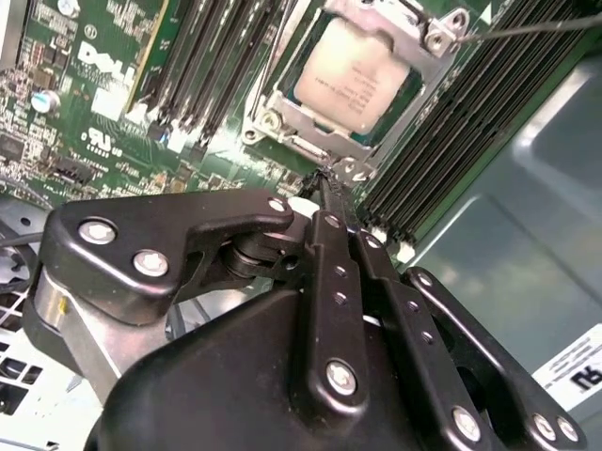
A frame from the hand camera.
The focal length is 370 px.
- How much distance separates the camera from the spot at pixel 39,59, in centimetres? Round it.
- Around 17 centimetres.
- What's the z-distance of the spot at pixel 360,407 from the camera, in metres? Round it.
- Around 0.06 metres.
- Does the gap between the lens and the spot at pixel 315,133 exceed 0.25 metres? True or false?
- False.
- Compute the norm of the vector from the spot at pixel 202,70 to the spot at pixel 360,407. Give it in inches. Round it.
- Around 6 inches.
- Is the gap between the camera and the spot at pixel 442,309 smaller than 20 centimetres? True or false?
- True.
